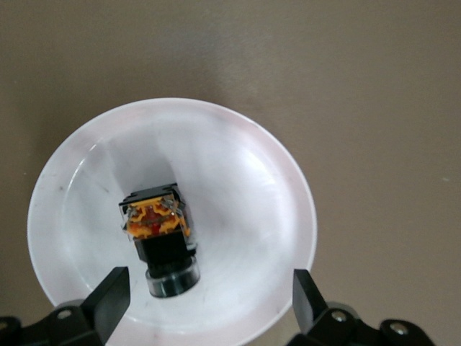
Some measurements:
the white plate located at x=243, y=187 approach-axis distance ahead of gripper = 3.3 centimetres
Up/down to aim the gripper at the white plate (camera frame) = up
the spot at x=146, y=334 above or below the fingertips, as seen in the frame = below
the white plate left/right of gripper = right
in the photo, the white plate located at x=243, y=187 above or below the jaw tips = above
